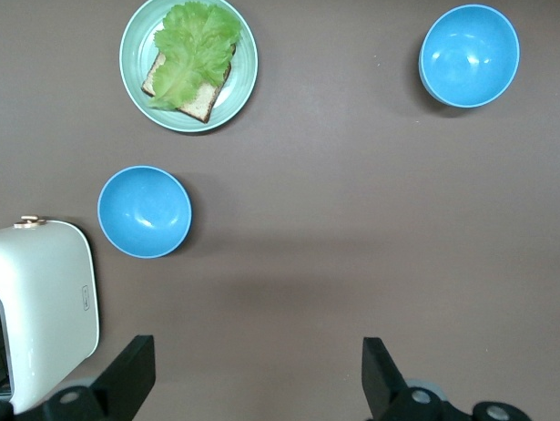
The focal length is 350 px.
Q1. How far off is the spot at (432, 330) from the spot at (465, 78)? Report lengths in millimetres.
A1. Approximately 400mm.

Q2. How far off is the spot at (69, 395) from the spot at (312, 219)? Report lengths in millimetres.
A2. Approximately 470mm.

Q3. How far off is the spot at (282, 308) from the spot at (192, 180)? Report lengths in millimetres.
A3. Approximately 251mm.

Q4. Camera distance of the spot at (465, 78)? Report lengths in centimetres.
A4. Approximately 52.0cm.

